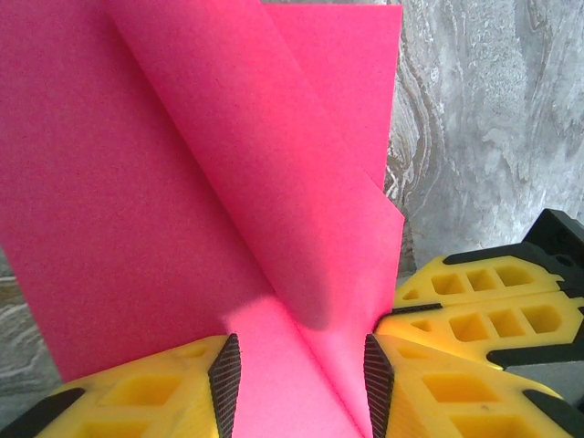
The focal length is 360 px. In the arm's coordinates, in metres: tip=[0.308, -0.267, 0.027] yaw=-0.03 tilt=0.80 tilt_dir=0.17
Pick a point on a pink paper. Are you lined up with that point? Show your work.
Pink paper: at (134, 266)
Where the gripper would land if lowered vertically: (273, 336)
Offset right in the picture ≈ -0.034 m
Offset up in the picture ≈ 0.032 m
Picture right, in the arm's axes = (cos(yaw), sin(yaw)) = (cos(-0.03), sin(-0.03)) = (1.000, -0.030)
Picture up, in the arm's axes = (-sin(yaw), cos(yaw)) = (0.030, 1.000)
Move = offset right × picture right + offset up × picture up = -0.034 × (1.000, -0.030) + 0.032 × (0.030, 1.000) = (-0.033, 0.033) m
New position = tip + move = (0.308, -0.267) + (-0.033, 0.033) = (0.275, -0.234) m
Distance to move = √((-0.033)² + 0.033²) = 0.047 m
Lined up (within 0.02 m)? 0.047 ≥ 0.02, so no
